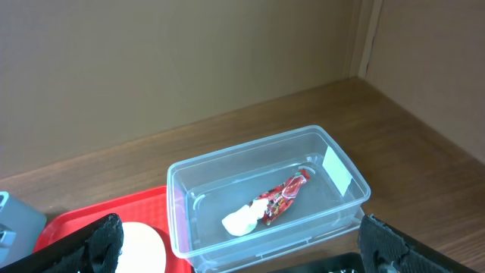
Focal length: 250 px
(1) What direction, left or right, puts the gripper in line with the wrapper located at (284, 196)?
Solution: right
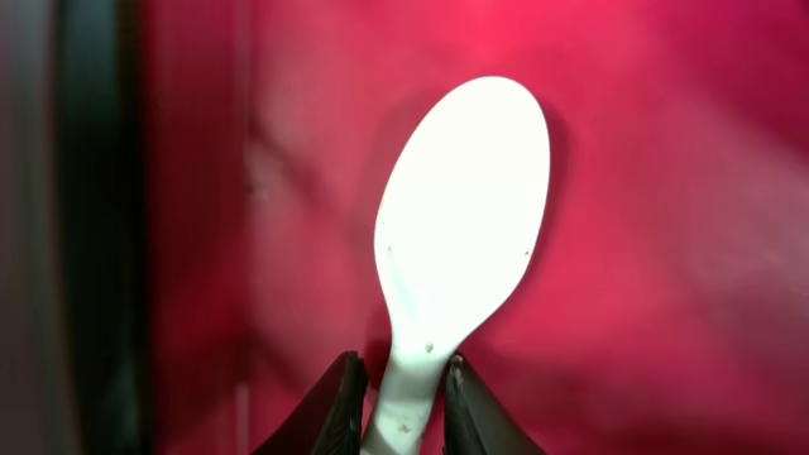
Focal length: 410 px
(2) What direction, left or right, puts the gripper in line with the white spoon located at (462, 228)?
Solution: right
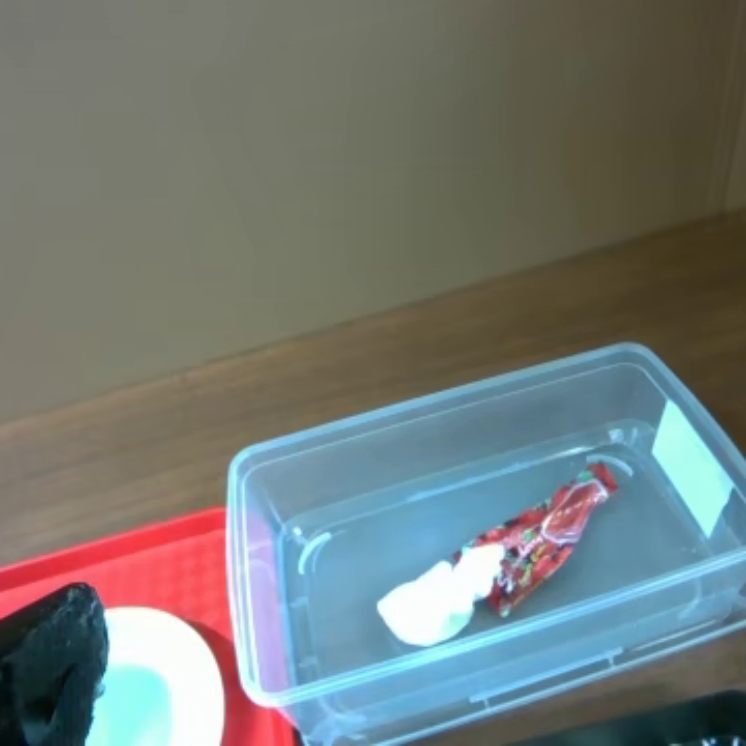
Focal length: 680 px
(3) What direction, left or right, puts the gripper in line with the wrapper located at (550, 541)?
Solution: right
